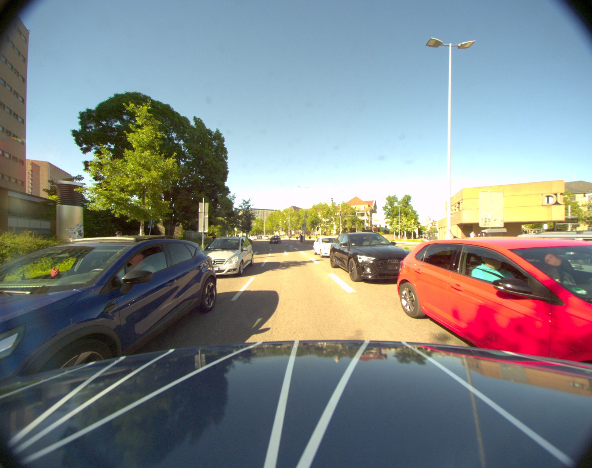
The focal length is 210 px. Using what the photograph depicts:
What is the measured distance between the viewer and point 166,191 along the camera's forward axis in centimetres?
824

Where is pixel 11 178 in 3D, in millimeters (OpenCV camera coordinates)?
(-46054, -9312, 33492)

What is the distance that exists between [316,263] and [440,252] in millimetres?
9007

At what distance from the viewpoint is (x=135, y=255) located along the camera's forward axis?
2813 mm

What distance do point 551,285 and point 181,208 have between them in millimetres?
27566

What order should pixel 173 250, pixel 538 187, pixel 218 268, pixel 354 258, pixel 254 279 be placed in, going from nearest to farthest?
1. pixel 173 250
2. pixel 354 258
3. pixel 218 268
4. pixel 254 279
5. pixel 538 187

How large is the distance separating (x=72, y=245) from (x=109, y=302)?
12982mm

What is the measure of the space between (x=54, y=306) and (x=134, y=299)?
0.58 m

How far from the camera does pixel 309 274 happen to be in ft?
29.7

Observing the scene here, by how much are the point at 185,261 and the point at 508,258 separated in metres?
4.69

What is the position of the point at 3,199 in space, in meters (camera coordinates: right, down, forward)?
(-21.49, -2.70, 15.24)

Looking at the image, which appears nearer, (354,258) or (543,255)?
(543,255)

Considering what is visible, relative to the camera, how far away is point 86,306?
2.01 metres

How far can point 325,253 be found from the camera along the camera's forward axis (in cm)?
1371

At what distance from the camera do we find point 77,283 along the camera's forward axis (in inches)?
123

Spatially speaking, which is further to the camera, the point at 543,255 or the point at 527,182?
the point at 527,182

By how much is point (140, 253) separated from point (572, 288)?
5617 mm

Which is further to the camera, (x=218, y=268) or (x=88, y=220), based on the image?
(x=88, y=220)

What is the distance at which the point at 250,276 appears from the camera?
8.97 m

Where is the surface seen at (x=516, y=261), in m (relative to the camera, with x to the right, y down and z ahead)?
(2.39, 0.27, 2.27)

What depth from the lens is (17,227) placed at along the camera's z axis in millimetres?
16748

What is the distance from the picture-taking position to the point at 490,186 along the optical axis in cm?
2663

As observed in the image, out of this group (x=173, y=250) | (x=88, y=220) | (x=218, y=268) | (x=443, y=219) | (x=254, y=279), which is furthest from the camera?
(x=443, y=219)
